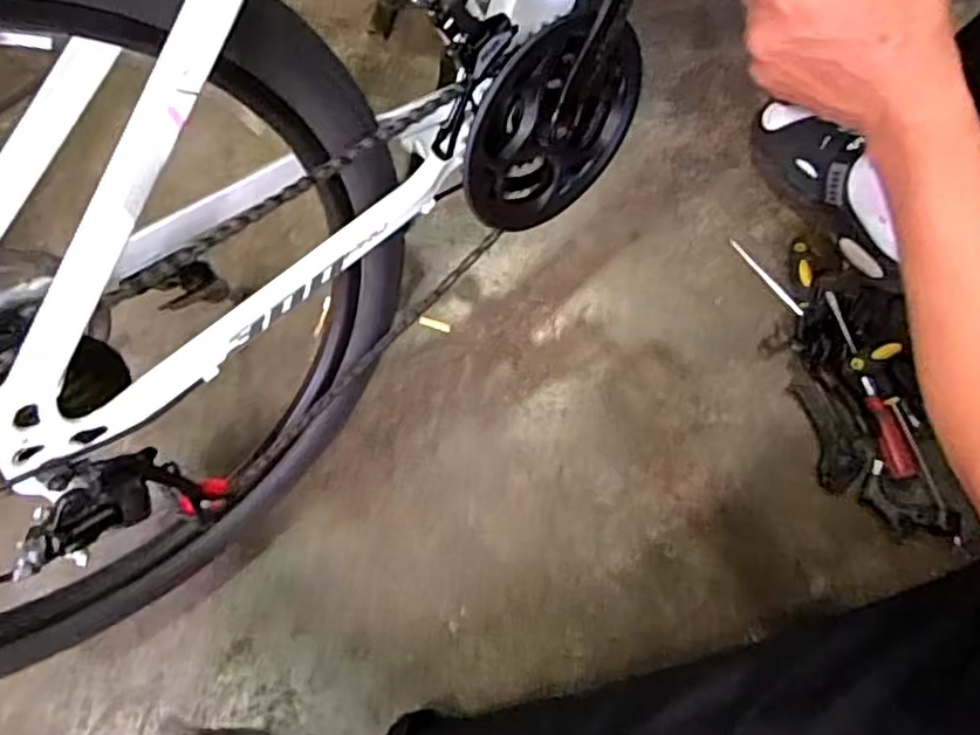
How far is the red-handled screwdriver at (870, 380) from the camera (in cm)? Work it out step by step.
Opposite edges: (860, 287), (895, 479)
True size across the view ≈ 20.1 cm
Apparent size = √((895 − 860)² + (479 − 287)²) = 195 px
Focal length ≈ 760 px
Distance from the camera = focal length × true size / apparent size = 760 × 20.1 / 195 = 78.3 cm
